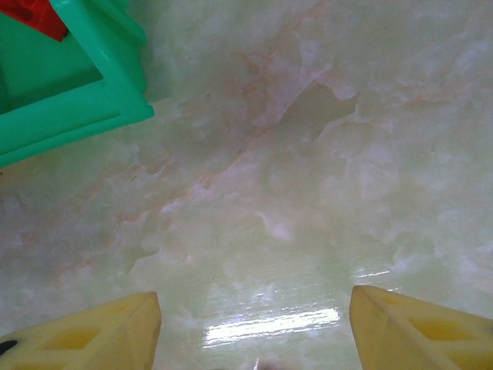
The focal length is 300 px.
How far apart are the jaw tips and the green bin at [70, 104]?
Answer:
14.4 cm
